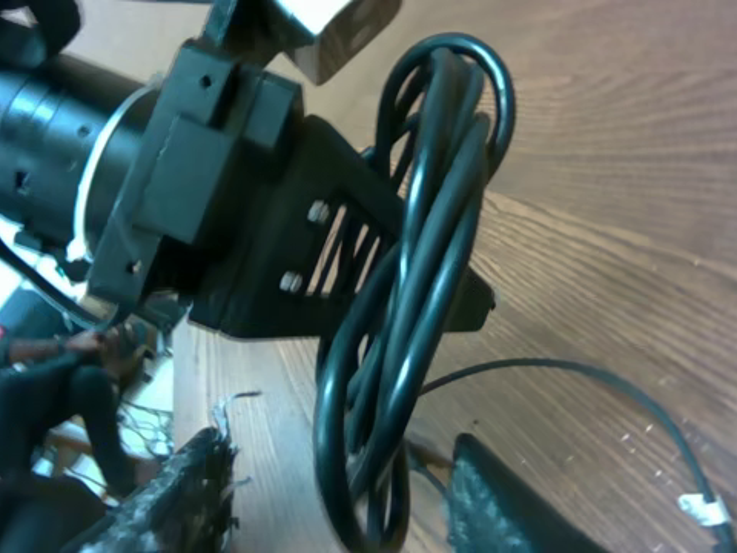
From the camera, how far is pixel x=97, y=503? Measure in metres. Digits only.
0.317

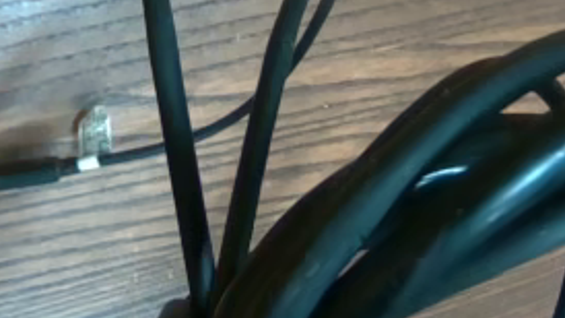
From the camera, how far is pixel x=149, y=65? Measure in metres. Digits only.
0.224

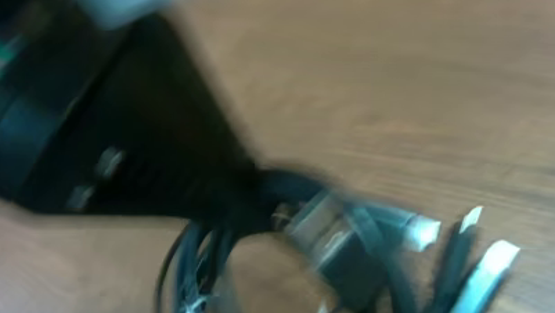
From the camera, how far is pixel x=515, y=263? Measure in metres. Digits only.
0.308

